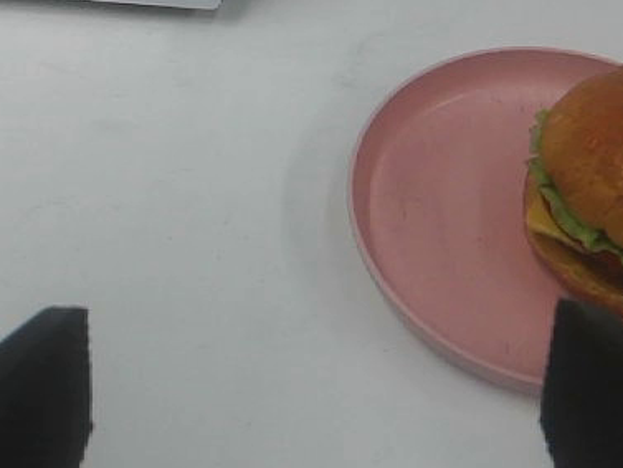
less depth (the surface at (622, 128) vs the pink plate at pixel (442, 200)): surface at (622, 128)
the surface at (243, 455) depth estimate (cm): 36.8
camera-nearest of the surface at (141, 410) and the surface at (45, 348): surface at (45, 348)
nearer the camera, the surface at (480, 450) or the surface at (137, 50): surface at (480, 450)
